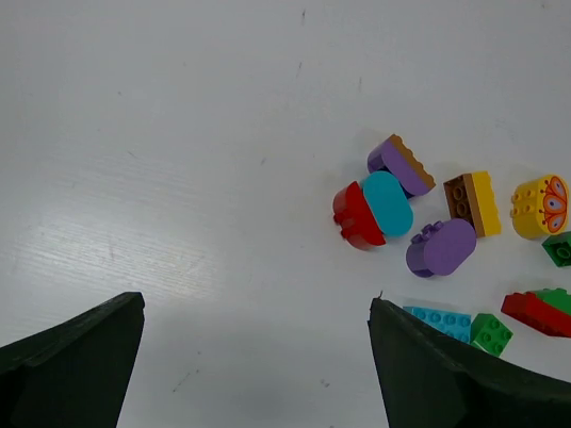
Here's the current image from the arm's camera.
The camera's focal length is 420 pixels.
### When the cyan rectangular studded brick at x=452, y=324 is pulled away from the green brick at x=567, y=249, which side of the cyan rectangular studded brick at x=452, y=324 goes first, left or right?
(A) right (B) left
(B) left

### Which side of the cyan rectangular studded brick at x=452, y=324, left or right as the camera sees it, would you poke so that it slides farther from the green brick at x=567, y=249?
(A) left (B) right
(B) right

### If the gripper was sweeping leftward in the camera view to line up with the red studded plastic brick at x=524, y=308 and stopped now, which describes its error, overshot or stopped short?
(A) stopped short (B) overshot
(B) overshot

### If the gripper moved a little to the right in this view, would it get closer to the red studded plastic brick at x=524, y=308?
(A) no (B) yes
(B) yes

